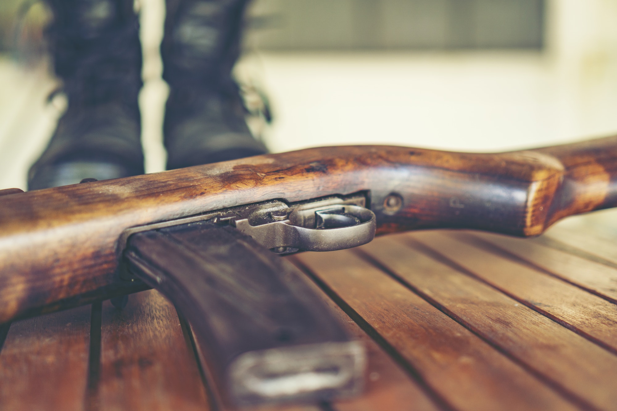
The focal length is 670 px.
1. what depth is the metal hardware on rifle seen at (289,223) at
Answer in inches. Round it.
16in
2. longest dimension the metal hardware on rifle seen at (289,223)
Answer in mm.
155mm
